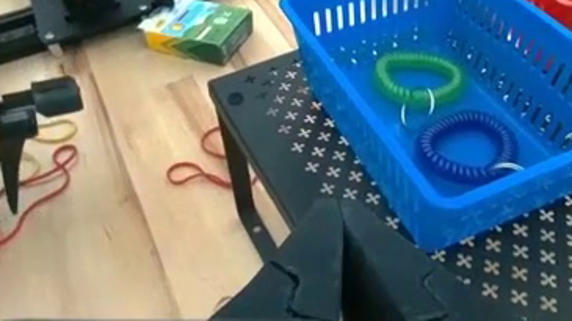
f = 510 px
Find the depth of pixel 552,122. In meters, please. 0.245 meters
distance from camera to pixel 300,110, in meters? 0.289 meters
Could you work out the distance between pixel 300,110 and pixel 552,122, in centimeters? 13.1 centimeters
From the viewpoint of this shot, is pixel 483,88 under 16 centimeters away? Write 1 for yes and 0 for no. 0
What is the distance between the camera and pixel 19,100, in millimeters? 385 millimeters
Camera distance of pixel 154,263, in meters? 0.387 meters
